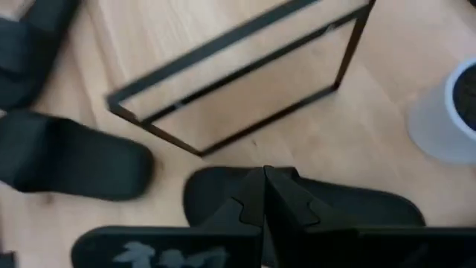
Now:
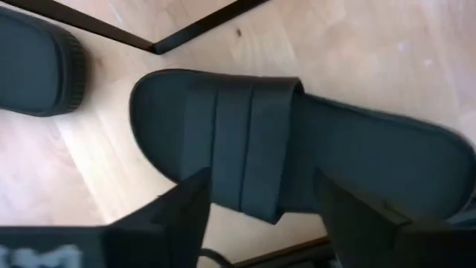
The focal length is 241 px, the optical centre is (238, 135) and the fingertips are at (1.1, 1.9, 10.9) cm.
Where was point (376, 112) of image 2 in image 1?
[349, 189]
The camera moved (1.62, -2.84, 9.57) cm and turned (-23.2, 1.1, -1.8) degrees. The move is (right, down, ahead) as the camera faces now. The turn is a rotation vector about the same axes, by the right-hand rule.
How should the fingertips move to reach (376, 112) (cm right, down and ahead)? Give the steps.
In image 1: (349, 189)
Lens distortion: small
With the camera's turn undone = (349, 189) rotated by (23.2, -1.1, 1.8) degrees = (342, 93)
Shift in x = 342 - 376 = -34 px
Pixels from centre = 342 - 238 = 104 px
Depth = (focal length * move right - pixels from centre * move ahead) / shift = (241 * 1.62 - 104 * 9.57) / (-34) = (390.42 - 995.28) / (-34) = -604.86 / (-34) = 17.8 cm
Right of the camera = (x - centre x) * depth / focal length = (376 - 238) * 17.8 / 241 = 10.2 cm
Down from the camera = (y - centre y) * depth / focal length = (112 - 135) * 17.8 / 241 = -1.7 cm
From the fingertips = (right, down, depth) - fingertips = (10.2, -1.7, 17.8) - (1.1, 1.9, 10.9) = (9.1, -3.6, 6.9) cm
Would closing now pinch that exact spot? no
